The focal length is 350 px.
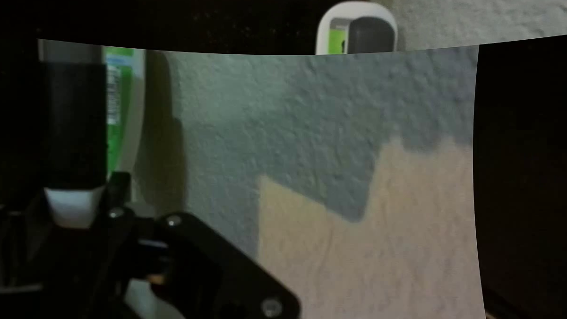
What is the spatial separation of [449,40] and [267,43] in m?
0.089

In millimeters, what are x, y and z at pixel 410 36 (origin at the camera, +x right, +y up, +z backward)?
(67, 65, -181)

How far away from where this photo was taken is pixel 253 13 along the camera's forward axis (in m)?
0.172

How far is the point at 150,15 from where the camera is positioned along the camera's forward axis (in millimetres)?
150

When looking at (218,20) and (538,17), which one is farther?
(218,20)

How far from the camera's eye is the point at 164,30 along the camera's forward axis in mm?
155

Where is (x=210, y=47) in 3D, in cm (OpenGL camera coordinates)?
(-3.5, 5.5, -16.9)

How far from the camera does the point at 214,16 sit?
163 millimetres

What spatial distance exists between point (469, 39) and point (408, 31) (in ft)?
0.117

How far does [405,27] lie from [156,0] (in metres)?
0.124

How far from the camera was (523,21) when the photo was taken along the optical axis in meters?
0.135

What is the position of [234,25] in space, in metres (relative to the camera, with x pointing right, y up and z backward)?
(-0.024, 0.066, -0.170)

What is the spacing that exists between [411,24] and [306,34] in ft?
0.180

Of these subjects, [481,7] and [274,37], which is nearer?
[481,7]

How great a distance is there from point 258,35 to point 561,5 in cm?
12.5

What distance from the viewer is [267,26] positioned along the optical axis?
17.8 centimetres

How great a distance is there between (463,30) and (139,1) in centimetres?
14.3

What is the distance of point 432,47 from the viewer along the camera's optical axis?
17.2 centimetres

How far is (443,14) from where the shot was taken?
0.164 metres

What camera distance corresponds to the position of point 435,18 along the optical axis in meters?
0.167
